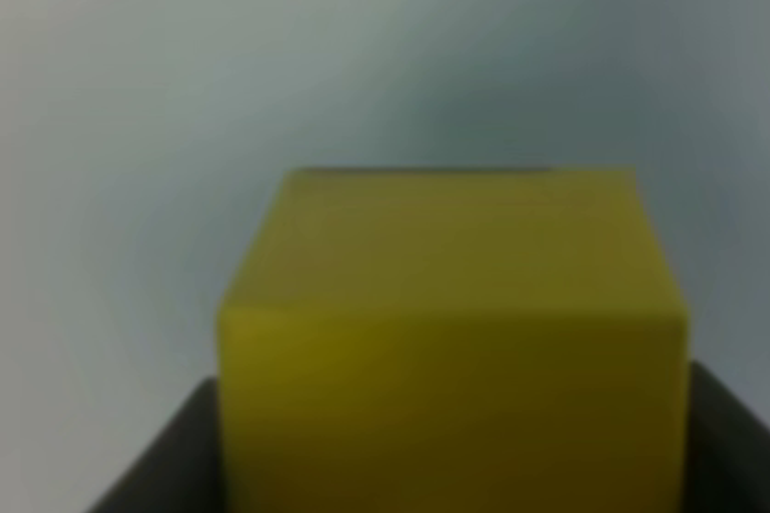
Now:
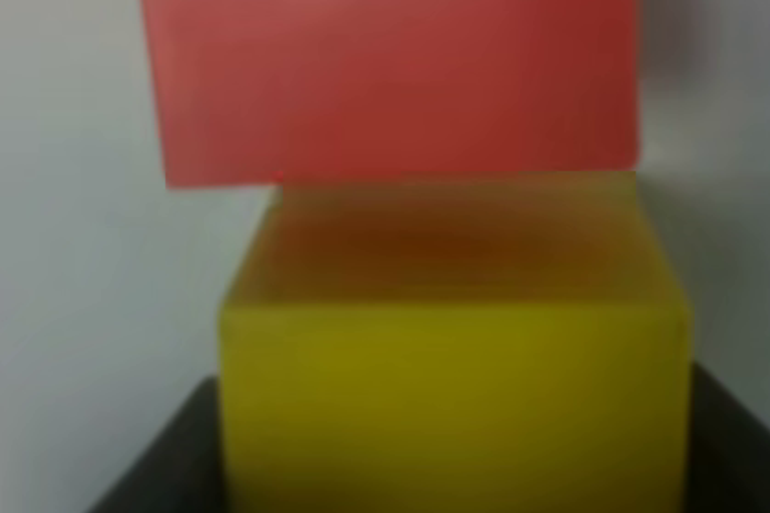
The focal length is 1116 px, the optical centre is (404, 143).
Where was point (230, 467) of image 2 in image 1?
moved
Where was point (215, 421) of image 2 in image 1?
on the gripper
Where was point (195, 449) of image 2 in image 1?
on the gripper
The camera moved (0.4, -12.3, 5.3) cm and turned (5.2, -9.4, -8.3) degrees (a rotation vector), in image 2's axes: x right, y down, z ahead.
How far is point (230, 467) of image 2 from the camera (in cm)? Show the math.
In image 1: it moved, so can't triangulate
Depth: about 9.7 cm
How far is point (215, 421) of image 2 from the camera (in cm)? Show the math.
In image 1: it moves with the camera, so can't triangulate
Depth: about 10.3 cm
